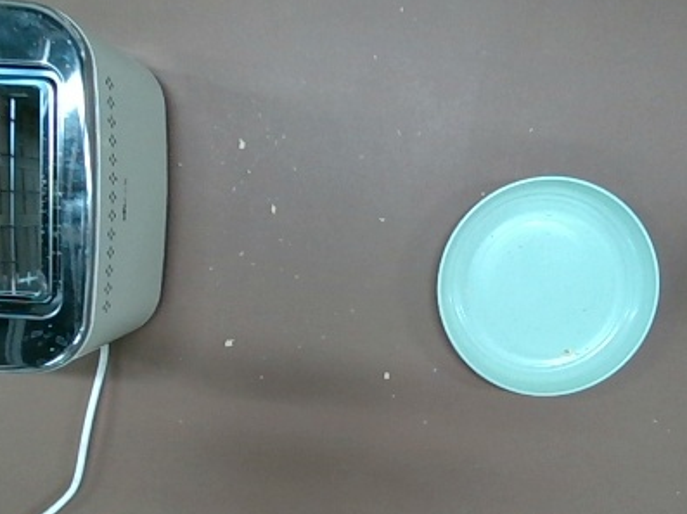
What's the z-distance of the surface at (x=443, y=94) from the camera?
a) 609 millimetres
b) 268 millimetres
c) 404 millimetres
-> a
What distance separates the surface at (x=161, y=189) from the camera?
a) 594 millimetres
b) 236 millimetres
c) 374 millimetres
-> a
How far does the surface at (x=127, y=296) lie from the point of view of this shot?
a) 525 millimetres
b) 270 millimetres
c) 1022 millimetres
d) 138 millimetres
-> a
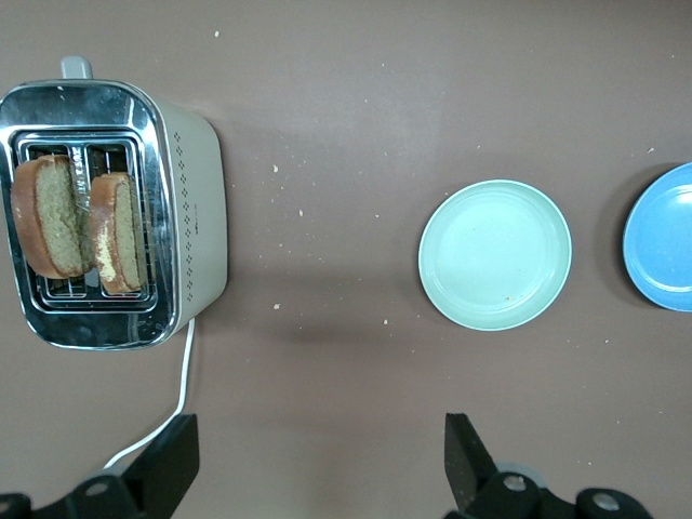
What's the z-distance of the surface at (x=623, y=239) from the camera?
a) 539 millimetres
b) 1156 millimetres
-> a
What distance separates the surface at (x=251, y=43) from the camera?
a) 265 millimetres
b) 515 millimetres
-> b
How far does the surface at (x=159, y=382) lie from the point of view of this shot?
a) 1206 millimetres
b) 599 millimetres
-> b
